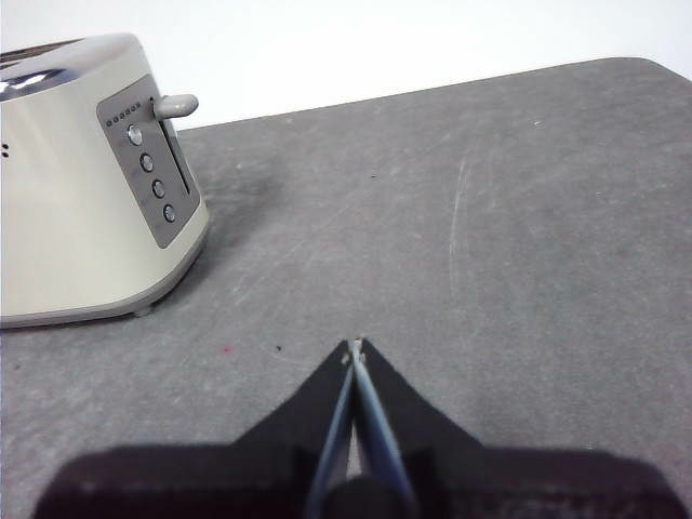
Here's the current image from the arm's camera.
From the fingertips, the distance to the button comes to 29.0cm.
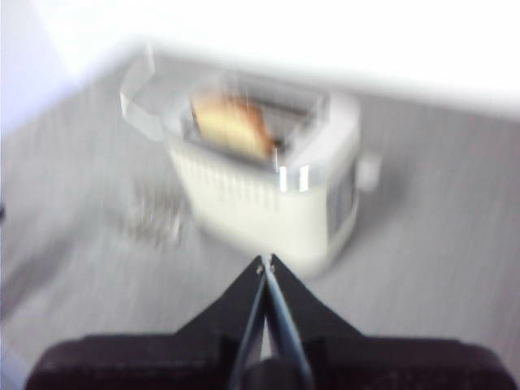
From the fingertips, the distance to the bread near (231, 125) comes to 34.0cm.
